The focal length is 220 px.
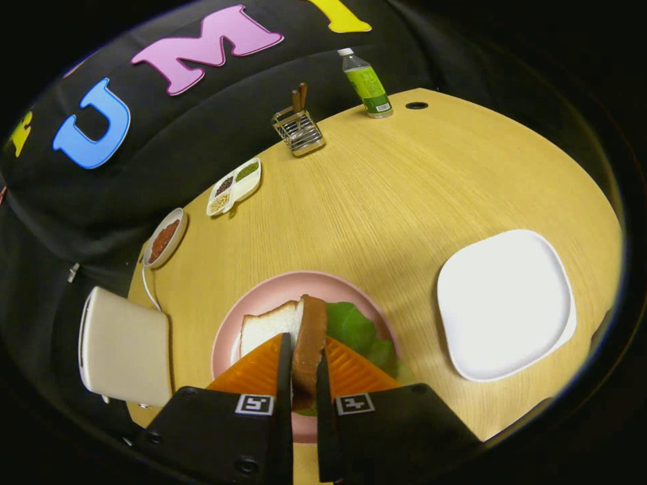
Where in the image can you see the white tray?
(505, 303)

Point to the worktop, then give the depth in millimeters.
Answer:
[393,196], 261 millimeters

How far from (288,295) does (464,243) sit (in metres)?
0.191

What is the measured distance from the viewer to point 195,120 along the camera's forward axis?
43.7 cm

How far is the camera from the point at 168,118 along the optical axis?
15.57 inches

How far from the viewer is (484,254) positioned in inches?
6.48

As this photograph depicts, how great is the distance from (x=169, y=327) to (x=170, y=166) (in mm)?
525

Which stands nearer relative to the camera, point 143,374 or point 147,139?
point 143,374

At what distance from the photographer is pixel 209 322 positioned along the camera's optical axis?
0.875 feet

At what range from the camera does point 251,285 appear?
27.6 centimetres

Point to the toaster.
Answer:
[127, 347]

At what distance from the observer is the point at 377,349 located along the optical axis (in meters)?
0.146

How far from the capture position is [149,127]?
0.385 m

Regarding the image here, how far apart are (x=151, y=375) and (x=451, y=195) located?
1.604ft

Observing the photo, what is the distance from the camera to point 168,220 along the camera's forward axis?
1.860 feet

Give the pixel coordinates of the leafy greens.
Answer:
[360, 330]

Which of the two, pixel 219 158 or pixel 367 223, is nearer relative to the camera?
pixel 367 223

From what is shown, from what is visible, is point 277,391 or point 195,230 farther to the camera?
point 195,230

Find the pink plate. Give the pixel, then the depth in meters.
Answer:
[266, 289], 0.226 meters

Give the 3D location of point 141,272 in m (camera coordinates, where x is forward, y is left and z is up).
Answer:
(0.528, 0.583, -0.105)

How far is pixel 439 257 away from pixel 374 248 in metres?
0.070

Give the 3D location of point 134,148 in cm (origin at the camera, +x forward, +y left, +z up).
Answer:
(40.9, 54.4, 33.2)
